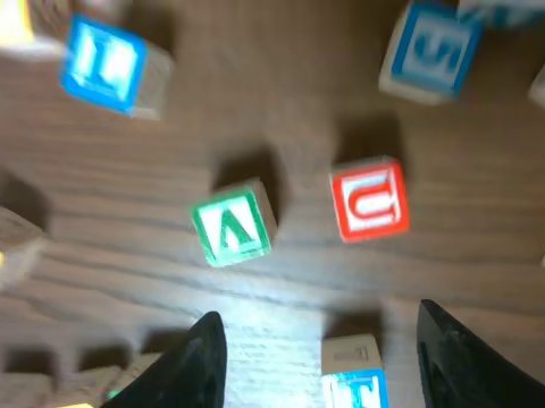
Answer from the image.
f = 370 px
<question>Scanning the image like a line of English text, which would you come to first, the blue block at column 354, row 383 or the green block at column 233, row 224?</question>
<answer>the green block</answer>
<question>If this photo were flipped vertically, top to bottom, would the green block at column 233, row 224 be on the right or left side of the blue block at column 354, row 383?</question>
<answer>left</answer>
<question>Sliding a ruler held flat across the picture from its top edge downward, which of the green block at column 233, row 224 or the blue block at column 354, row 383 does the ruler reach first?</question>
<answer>the green block</answer>
